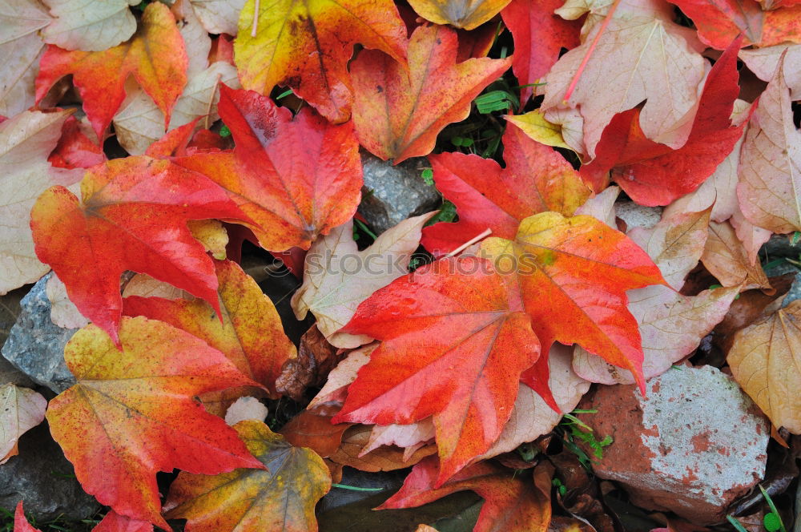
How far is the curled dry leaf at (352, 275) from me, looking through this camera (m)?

0.338 m

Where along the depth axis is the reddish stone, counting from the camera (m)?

0.331 m

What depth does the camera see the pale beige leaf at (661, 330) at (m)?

0.328 m

